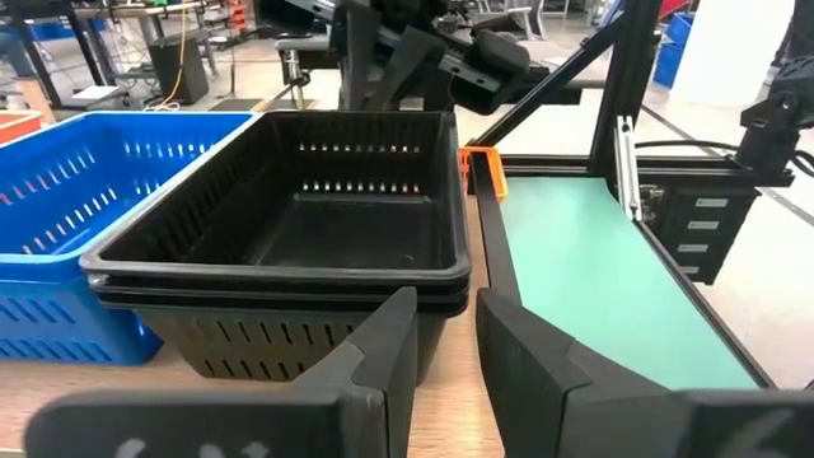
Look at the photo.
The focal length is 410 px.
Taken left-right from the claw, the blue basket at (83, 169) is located 20.8 centimetres left.
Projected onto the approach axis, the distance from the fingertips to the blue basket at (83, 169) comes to 14.6 centimetres.
